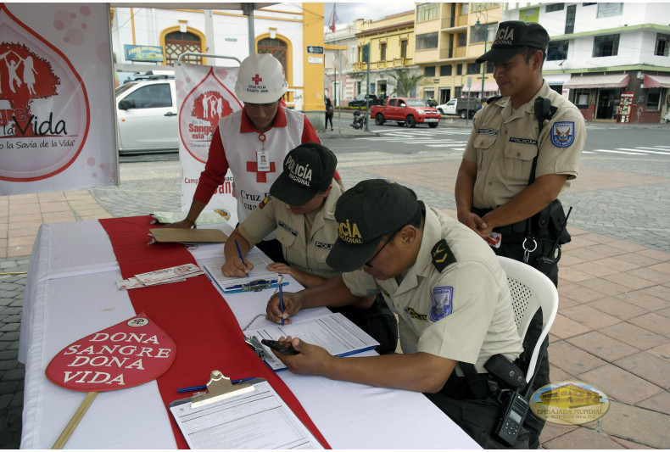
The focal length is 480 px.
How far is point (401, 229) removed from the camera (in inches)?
46.3

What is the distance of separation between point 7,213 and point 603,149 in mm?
12602

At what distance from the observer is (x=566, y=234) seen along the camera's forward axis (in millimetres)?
2041

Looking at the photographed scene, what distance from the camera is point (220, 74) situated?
12.6 feet

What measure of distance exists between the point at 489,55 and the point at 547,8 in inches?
1144

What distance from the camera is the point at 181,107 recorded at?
149 inches

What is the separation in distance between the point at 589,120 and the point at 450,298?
96.2ft

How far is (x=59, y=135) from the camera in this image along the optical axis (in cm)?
300

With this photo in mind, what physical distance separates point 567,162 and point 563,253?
2.52m

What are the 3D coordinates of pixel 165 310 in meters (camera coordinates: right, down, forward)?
(-0.54, 0.27, 1.51)

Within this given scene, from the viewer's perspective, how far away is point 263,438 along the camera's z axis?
940mm

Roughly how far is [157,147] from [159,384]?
8.89 m

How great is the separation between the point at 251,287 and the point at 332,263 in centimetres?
62

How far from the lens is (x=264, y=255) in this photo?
2.18m

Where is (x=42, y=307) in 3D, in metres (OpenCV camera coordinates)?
(-0.93, 0.26, 1.52)

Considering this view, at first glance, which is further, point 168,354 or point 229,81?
point 229,81

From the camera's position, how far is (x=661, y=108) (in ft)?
83.6

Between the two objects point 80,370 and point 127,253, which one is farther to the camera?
point 127,253

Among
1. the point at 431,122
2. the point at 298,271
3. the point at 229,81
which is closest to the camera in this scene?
the point at 298,271

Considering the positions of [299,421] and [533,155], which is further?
[533,155]

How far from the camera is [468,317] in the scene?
113 centimetres

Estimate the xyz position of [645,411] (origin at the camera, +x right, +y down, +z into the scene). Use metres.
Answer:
(1.31, 0.78, 2.01)

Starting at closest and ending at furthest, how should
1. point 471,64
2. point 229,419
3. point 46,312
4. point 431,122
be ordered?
point 229,419, point 46,312, point 431,122, point 471,64
